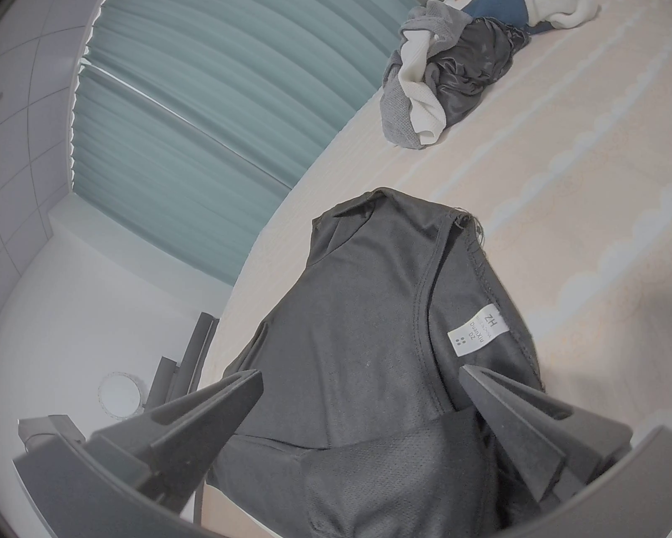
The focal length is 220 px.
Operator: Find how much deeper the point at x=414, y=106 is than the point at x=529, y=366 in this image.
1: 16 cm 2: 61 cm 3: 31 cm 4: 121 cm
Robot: 1
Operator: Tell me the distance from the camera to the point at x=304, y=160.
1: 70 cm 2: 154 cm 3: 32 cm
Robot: 2
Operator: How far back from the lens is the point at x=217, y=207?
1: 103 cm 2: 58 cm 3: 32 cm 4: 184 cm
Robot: 4
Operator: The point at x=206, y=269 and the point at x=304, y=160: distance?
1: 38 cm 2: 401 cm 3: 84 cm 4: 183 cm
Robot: 4
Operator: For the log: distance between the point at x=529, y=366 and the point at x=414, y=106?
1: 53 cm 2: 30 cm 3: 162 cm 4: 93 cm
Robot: 2
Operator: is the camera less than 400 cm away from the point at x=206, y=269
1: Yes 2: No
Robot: 1
